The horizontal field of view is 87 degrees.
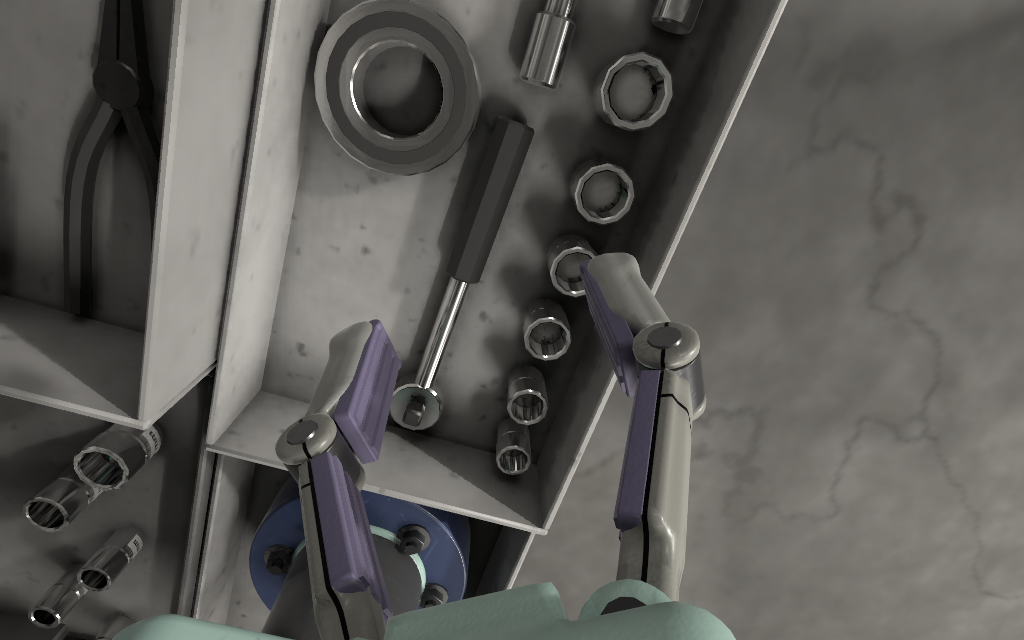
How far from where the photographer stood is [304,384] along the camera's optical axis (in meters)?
0.391

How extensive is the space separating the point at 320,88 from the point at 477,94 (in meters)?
0.085

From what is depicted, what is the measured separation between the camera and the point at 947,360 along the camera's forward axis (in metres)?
1.179

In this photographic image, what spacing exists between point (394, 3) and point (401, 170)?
0.274ft

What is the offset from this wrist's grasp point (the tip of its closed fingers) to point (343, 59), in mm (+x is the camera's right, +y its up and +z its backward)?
(-84, 144, -160)

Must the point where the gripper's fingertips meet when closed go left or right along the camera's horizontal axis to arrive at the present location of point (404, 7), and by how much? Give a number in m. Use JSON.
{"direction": "left", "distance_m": 0.050}

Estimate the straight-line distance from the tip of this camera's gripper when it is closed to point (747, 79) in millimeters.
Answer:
207

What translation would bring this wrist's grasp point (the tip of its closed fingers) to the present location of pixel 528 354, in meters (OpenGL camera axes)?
(0.017, -0.019, -0.254)

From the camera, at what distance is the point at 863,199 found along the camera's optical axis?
1047mm

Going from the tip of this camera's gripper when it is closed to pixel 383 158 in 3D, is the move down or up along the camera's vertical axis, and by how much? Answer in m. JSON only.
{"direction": "up", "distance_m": 0.097}

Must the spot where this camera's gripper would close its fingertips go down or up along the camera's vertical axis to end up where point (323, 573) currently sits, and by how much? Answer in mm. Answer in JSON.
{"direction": "down", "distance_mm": 31}

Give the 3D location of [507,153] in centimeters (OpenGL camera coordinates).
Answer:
(-0.3, 9.5, -31.1)

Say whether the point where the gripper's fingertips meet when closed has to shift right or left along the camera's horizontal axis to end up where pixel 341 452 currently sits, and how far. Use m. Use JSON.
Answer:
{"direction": "left", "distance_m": 0.028}

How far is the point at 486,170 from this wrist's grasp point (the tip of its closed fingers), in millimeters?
210

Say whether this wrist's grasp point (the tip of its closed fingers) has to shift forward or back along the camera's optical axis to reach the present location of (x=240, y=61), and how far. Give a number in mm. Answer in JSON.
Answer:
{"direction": "forward", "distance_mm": 107}

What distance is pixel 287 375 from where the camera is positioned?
38.8 cm

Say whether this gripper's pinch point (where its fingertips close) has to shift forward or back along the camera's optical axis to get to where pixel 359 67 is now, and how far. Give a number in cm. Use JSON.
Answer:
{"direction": "forward", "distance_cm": 16.8}

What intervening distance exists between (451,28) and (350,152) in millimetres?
86

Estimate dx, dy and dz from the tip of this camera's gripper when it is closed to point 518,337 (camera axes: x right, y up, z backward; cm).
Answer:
(1.0, -0.7, -24.9)

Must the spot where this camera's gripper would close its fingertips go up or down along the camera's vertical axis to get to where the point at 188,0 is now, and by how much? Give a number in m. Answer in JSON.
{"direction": "up", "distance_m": 0.117}
